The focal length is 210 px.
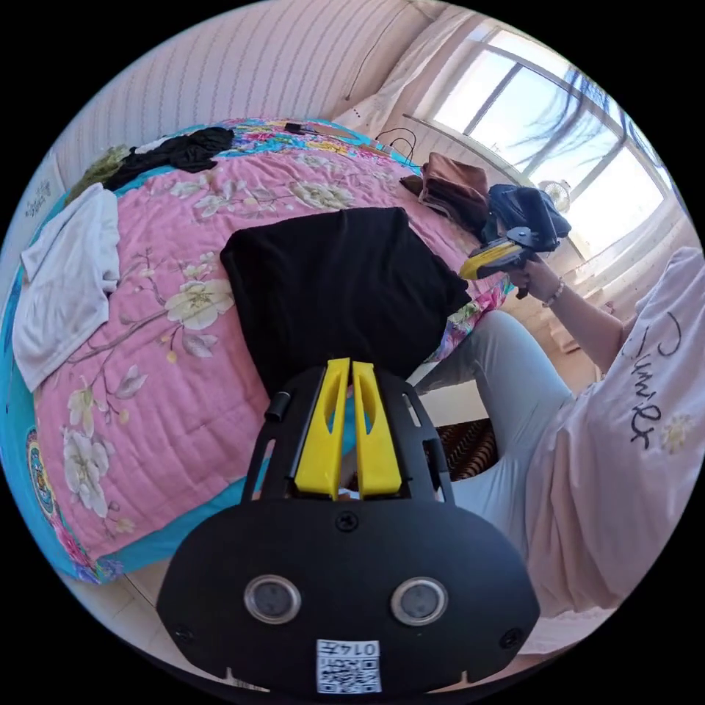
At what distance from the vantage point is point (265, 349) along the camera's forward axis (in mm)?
245

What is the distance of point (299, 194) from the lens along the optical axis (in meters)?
0.423

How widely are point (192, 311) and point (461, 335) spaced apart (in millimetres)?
547

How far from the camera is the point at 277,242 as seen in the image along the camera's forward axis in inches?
11.18

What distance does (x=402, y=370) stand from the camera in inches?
12.44

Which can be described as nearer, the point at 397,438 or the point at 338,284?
the point at 397,438

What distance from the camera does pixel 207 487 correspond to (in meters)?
0.179

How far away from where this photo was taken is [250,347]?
241 millimetres

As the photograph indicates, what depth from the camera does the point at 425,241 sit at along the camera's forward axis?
1.622 ft

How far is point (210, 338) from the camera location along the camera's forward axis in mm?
229

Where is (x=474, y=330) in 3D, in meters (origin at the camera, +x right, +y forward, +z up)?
(0.340, 0.531, 0.080)

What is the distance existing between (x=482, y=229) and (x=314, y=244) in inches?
28.72

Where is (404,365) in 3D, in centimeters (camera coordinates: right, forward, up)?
(7.7, 31.9, -1.0)

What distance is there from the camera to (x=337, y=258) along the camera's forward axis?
1.073 feet

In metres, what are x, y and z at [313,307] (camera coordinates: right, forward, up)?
(-0.059, 0.281, 0.072)

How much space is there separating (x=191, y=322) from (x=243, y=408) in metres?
0.139

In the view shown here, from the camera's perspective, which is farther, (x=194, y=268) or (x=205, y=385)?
(x=194, y=268)

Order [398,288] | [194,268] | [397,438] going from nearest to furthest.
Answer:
[397,438] < [194,268] < [398,288]

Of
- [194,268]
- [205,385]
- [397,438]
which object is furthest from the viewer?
[194,268]

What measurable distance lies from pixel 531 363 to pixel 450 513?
49.2cm

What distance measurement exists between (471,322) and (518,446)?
1.103 ft

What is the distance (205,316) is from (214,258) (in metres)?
0.113

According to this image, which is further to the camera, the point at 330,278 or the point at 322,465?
the point at 330,278
